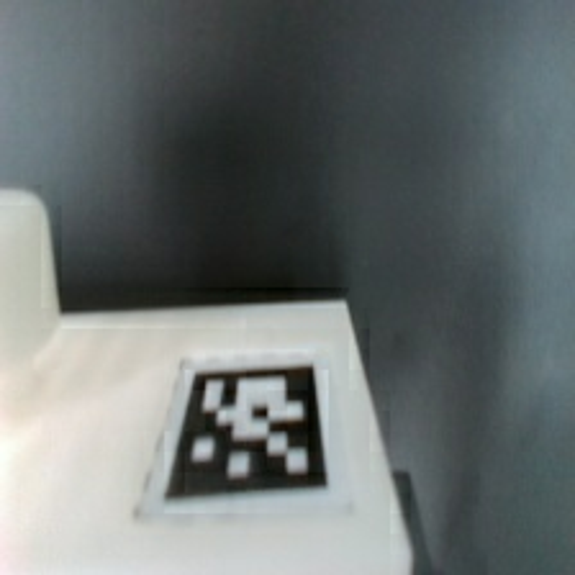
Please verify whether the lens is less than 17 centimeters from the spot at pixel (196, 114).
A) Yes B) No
A) Yes

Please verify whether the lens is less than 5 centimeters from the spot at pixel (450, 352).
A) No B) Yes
A) No

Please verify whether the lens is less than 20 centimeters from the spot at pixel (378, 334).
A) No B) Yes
B) Yes

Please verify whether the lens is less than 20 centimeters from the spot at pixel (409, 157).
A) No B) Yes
B) Yes

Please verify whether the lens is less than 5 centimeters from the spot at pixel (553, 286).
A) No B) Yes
A) No

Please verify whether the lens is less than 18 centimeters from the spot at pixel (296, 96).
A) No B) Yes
B) Yes

